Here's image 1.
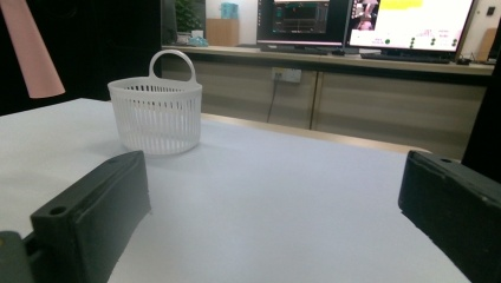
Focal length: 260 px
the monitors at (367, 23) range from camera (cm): 156.1
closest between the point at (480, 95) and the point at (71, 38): point at (71, 38)
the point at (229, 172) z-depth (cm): 33.3
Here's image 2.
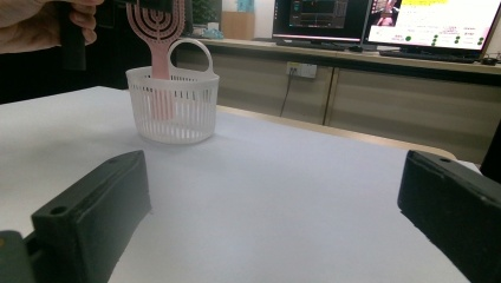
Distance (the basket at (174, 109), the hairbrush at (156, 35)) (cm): 10.0
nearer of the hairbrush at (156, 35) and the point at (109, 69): hairbrush at (156, 35)
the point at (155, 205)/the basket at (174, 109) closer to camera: point at (155, 205)
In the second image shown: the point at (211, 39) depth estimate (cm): 175.6
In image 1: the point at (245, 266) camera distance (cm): 20.0
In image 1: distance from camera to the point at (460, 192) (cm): 6.8
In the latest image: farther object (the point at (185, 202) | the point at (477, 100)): point at (477, 100)
